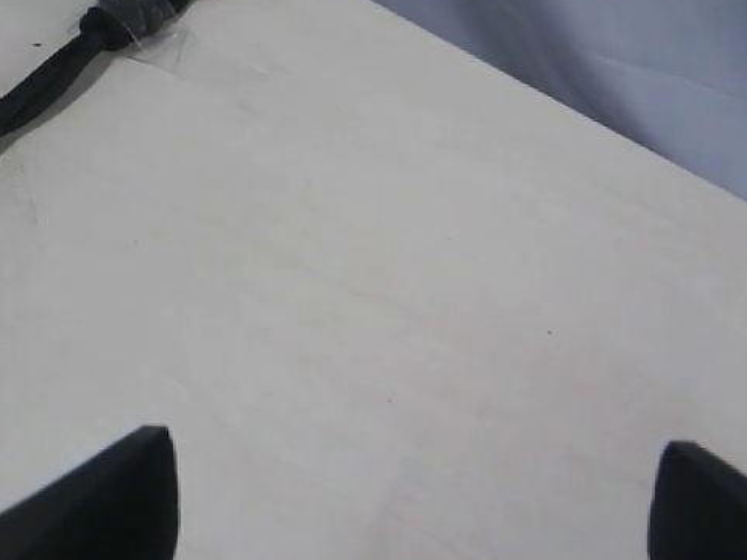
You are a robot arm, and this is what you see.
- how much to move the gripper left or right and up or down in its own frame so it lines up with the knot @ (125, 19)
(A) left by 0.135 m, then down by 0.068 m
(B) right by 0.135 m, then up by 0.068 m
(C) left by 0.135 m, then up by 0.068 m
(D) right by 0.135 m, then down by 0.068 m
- C
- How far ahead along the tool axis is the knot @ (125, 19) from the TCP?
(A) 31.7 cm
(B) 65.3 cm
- A
